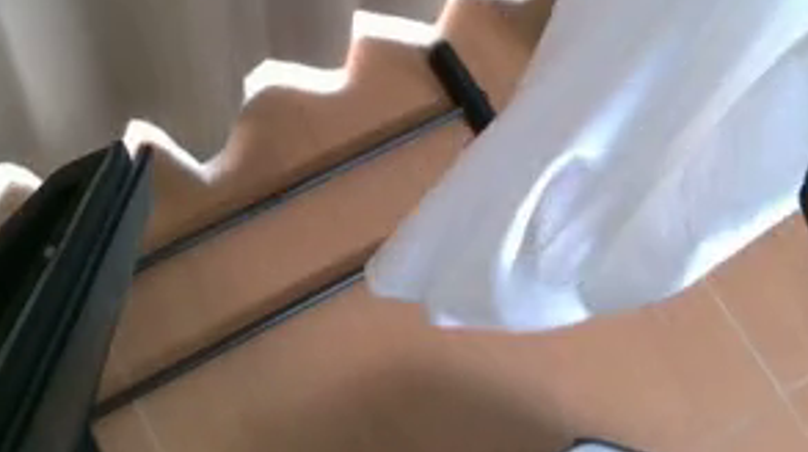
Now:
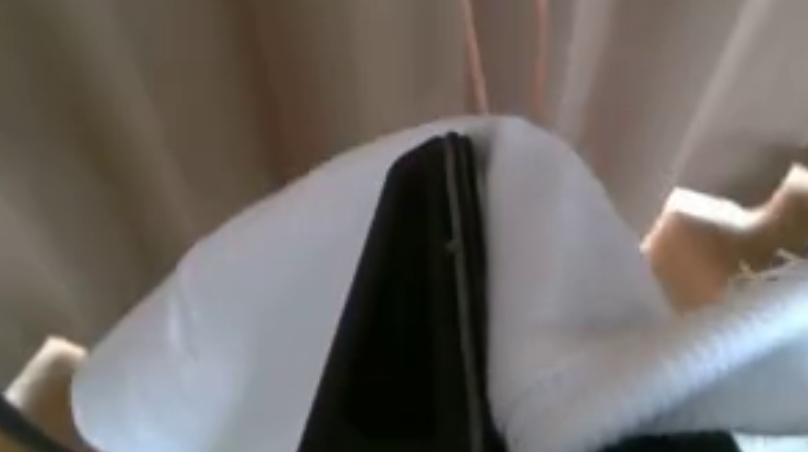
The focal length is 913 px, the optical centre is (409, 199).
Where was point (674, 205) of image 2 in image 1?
out of view
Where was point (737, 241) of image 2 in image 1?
[519, 5]
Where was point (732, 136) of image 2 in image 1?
out of view
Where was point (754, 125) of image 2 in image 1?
out of view
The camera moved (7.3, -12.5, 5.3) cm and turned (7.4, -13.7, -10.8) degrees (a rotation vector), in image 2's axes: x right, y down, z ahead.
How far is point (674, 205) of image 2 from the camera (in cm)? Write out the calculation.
In image 1: out of view, so can't triangulate
Depth ≈ 147.1 cm
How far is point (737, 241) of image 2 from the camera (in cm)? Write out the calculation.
In image 1: (519, 5)
Lens distortion: small
Without the rotation = (519, 5) rotated by (-7.4, 13.7, 10.8) degrees = (772, 163)
Parallax in y = 163 − 241 = -78 px
Pixels from centre = 163 − 199 = -36 px
Depth = (focal length × move down − pixels from centre × move ahead) / parallax = (913 × (-12.5) − (-36) × 5.3) / (-78) = (-11412.5 − (-190.8)) / (-78) = -11221.7 / (-78) = 143.9 cm
